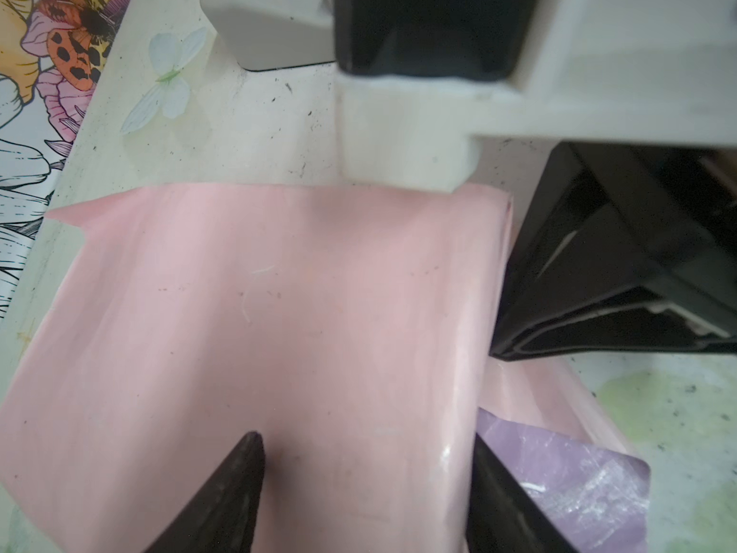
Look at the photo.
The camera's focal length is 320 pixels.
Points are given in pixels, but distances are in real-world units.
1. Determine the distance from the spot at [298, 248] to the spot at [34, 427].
0.139 meters
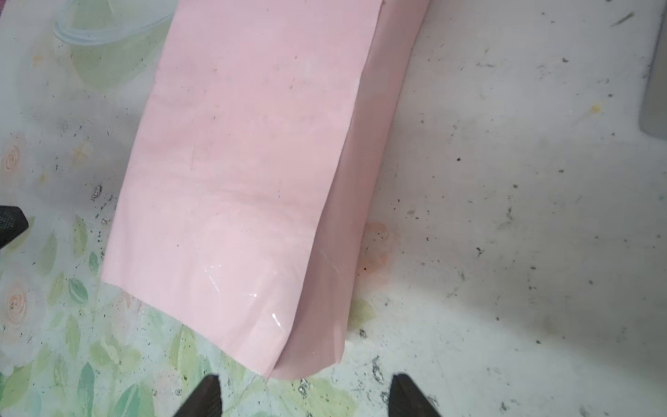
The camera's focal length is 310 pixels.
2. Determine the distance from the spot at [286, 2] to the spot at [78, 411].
0.362 meters
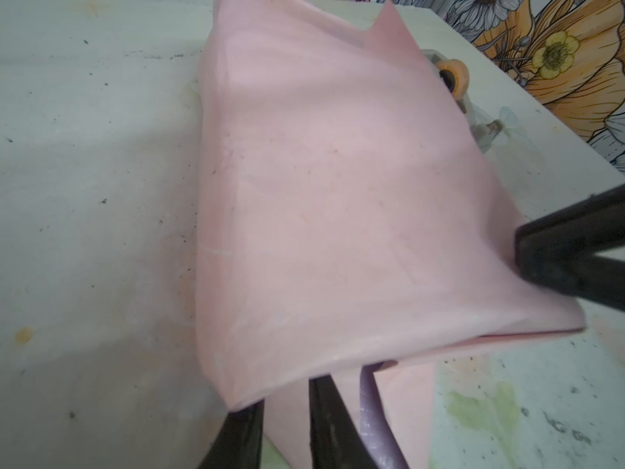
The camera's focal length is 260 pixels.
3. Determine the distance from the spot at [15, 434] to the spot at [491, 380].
0.238 meters
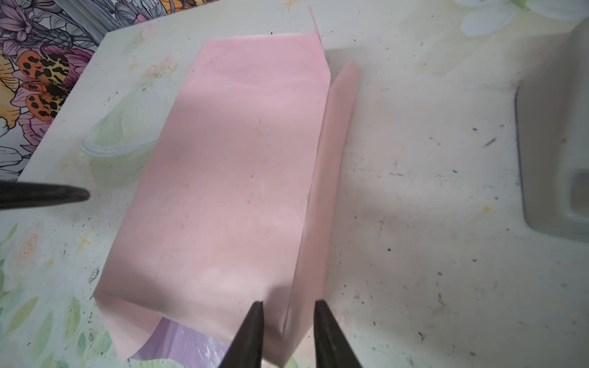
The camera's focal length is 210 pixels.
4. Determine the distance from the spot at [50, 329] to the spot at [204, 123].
0.327 meters
